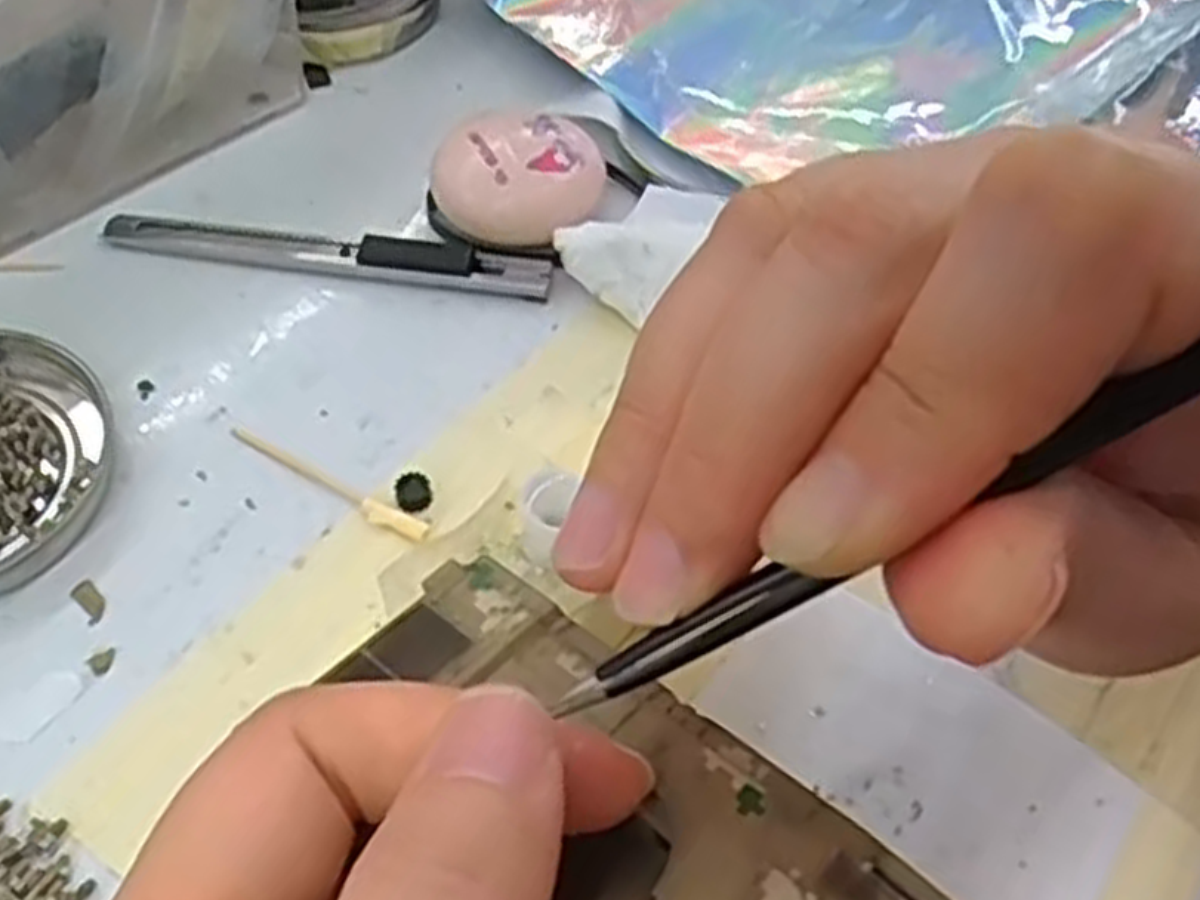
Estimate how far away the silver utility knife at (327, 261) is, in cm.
33.2
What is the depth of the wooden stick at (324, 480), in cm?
28.7
